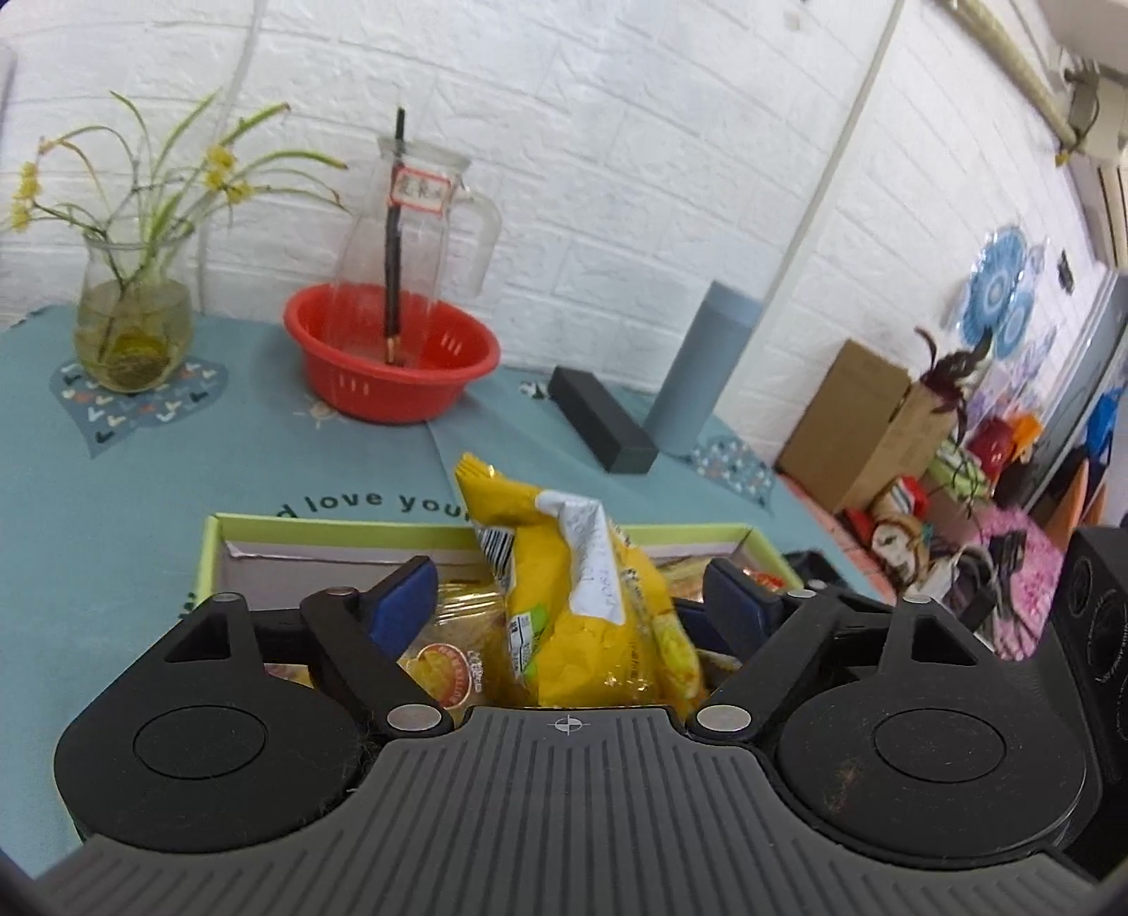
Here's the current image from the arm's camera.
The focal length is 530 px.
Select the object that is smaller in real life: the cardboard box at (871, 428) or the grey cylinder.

The grey cylinder

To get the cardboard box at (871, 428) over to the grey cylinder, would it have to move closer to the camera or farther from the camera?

Closer

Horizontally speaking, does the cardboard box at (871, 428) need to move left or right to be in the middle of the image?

Left

